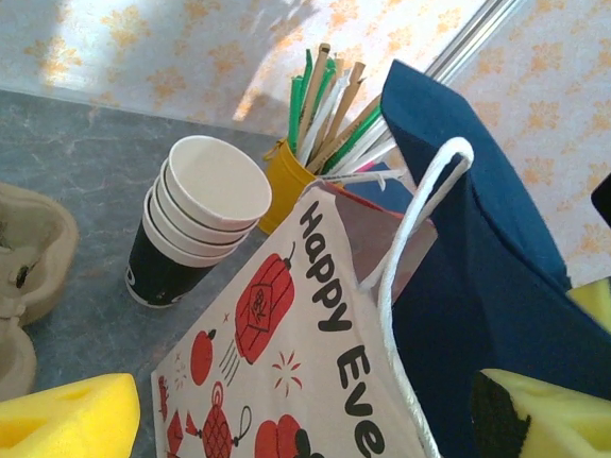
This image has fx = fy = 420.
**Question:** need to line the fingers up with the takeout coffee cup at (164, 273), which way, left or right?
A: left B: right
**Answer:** A: left

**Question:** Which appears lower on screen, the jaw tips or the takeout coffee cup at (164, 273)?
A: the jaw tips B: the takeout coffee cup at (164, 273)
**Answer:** A: the jaw tips

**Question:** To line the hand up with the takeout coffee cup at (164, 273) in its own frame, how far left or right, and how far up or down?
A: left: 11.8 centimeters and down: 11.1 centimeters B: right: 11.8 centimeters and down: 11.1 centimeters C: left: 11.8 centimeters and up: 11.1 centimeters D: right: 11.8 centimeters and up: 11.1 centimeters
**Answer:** A: left: 11.8 centimeters and down: 11.1 centimeters

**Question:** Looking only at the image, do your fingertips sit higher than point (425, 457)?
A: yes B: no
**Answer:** A: yes

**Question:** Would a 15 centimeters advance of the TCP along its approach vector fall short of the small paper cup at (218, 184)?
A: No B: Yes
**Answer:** B: Yes

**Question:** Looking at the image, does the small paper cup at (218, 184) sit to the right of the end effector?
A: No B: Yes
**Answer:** A: No

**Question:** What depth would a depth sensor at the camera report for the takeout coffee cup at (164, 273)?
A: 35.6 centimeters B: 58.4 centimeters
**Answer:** A: 35.6 centimeters

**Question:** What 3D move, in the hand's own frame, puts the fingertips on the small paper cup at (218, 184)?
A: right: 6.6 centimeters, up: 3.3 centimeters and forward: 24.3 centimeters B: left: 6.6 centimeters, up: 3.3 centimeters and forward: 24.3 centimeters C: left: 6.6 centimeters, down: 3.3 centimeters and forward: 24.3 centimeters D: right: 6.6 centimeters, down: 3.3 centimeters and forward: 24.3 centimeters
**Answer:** C: left: 6.6 centimeters, down: 3.3 centimeters and forward: 24.3 centimeters

